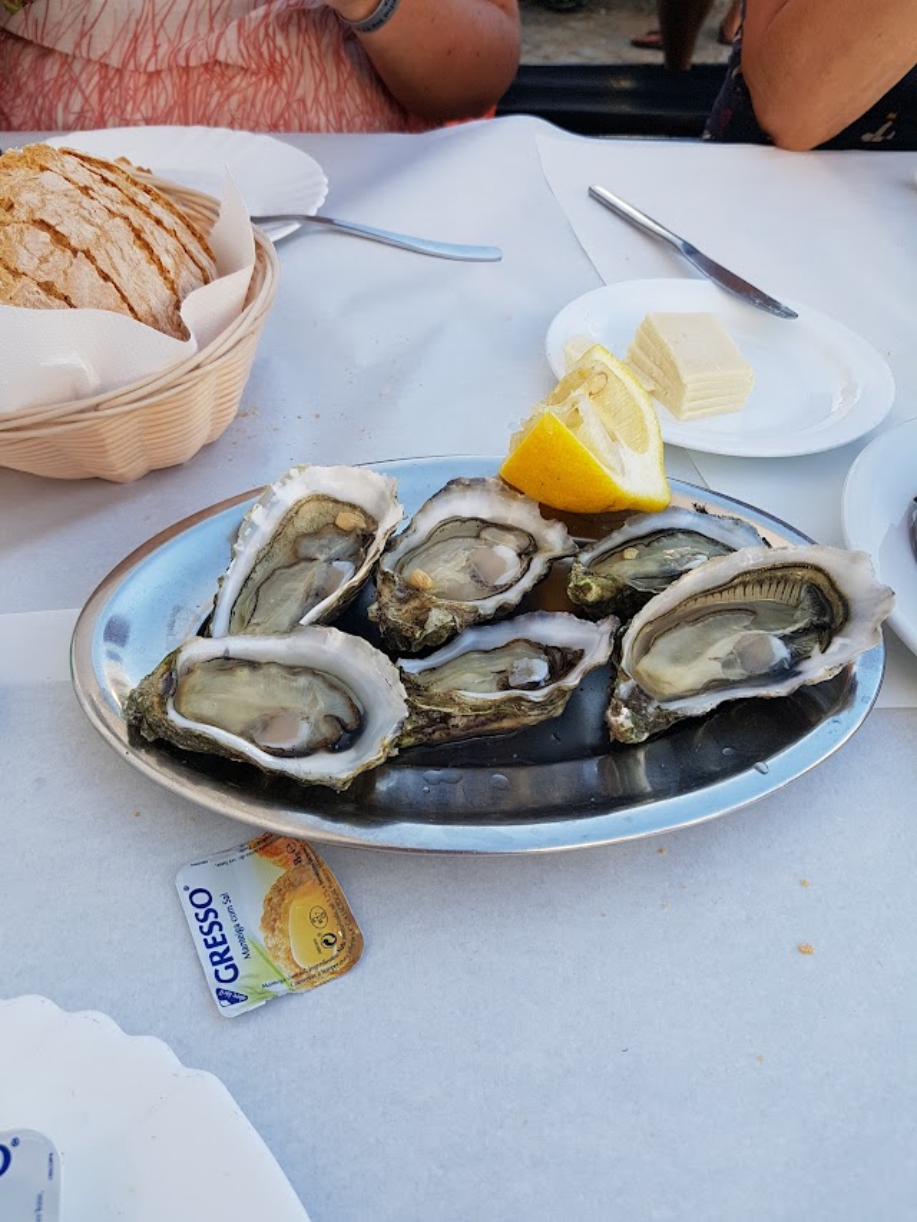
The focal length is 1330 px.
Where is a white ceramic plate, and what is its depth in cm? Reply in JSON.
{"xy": [778, 351], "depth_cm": 66.1}
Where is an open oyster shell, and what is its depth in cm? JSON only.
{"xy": [744, 633], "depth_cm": 47.1}
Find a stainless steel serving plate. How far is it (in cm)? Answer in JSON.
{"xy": [479, 772], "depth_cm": 44.0}
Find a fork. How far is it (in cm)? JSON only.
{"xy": [383, 238], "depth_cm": 74.1}
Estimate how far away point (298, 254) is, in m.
0.73
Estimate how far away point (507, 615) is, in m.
0.48
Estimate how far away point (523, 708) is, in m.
0.44
